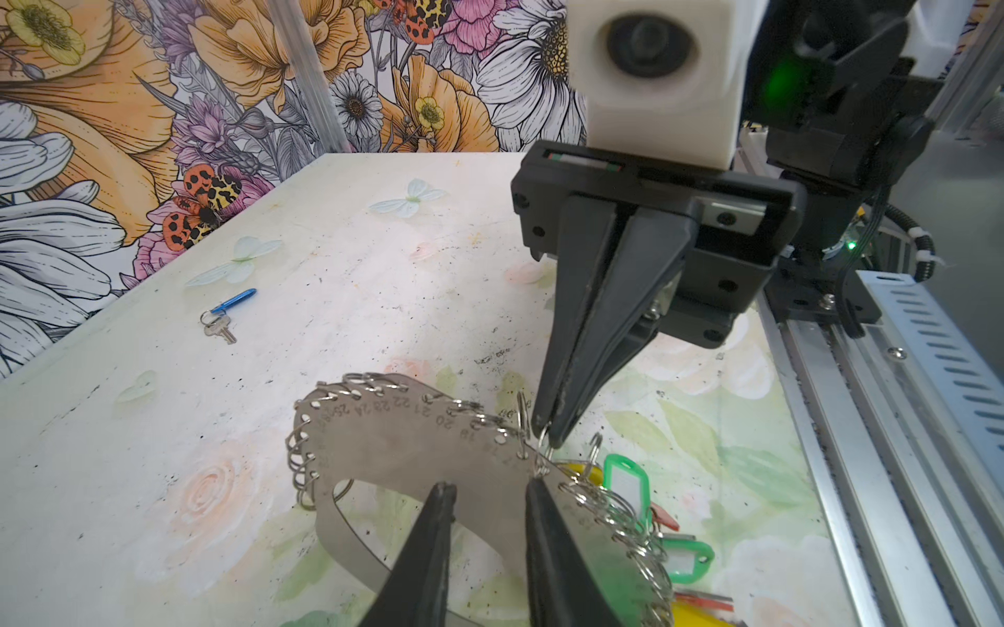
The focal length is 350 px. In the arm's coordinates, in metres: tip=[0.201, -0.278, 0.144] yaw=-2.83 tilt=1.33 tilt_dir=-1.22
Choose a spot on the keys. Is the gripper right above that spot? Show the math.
Keys: at (221, 329)
Where the gripper would land: (524, 617)
Gap right in the picture ~ -0.302 m
Gap up in the picture ~ 0.232 m
Picture right, in the arm's axes = (cos(yaw), sin(yaw)) = (cos(-2.83), sin(-2.83)) = (-0.952, -0.307)
Picture up, in the arm's axes = (-sin(yaw), cos(yaw)) = (0.307, -0.952)
Move = gap right * picture right + gap up * picture up = -0.302 * (-0.952, -0.307) + 0.232 * (0.307, -0.952) = (0.359, -0.128) m
New position = tip + move = (0.201, -0.278) + (0.359, -0.128) = (0.560, -0.406) m
Length of the move = sqrt(0.359**2 + (-0.128)**2) = 0.381 m
Lined up (within 0.02 m)? 0.381 >= 0.02, so no
